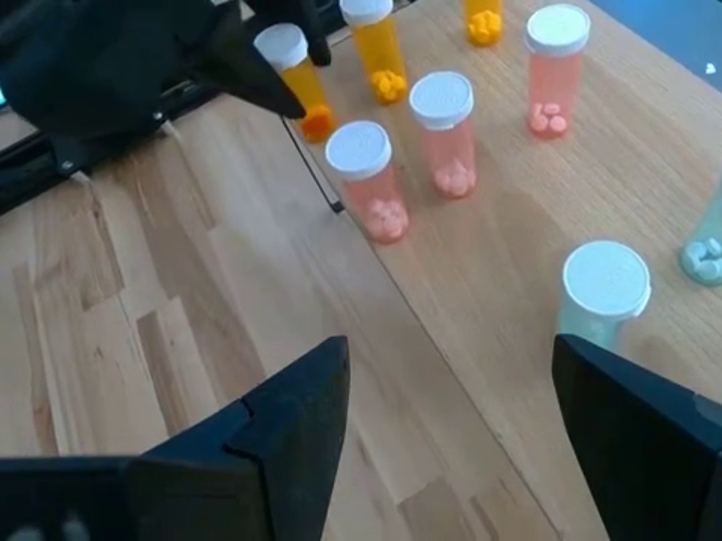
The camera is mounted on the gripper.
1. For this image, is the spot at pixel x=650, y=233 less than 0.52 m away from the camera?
Yes
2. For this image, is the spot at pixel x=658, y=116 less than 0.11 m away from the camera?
No
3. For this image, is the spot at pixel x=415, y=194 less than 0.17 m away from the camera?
No
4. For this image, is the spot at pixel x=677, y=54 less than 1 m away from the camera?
No
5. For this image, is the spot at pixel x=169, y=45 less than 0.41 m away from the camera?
Yes
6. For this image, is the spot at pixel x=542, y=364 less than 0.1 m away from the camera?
No
